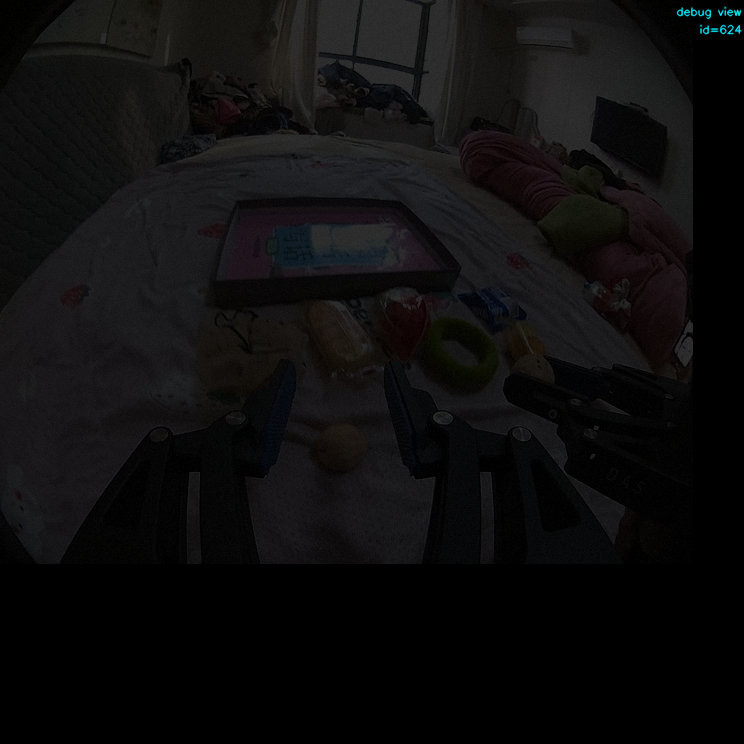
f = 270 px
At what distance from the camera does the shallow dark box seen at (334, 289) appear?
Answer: 296 millimeters
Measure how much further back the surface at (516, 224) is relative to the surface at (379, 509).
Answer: 480 millimeters
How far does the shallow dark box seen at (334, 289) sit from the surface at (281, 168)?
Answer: 534 millimeters
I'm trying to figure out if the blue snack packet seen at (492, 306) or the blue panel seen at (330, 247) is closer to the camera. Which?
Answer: the blue snack packet
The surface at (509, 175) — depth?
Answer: 726 millimeters
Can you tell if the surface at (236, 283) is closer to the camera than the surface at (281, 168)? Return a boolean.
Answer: true
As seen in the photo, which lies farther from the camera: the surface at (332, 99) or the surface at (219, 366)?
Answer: the surface at (332, 99)
